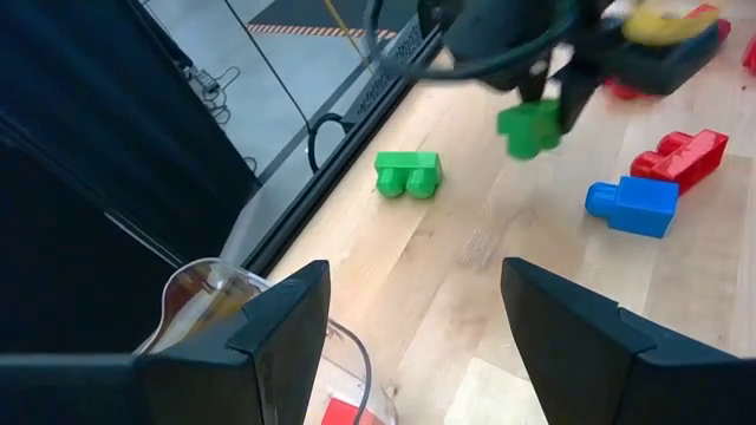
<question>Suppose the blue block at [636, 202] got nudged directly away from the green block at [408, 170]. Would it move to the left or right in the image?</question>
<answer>right</answer>
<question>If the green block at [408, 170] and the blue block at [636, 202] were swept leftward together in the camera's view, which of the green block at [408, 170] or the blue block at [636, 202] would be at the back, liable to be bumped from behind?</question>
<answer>the blue block</answer>
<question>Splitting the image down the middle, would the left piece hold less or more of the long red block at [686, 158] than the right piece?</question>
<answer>less</answer>
